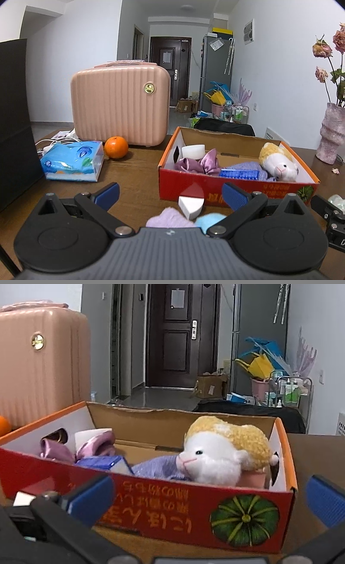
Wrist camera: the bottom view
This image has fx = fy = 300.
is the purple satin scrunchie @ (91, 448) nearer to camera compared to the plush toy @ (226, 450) no
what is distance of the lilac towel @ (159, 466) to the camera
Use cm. 32.3 centimeters, roughly.
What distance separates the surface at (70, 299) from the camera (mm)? 2566 millimeters, roughly.
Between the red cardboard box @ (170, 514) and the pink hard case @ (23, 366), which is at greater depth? Looks like the pink hard case.
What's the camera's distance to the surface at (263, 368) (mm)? The camera is 2485 millimeters from the surface at (263, 368).
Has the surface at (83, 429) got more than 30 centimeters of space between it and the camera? yes
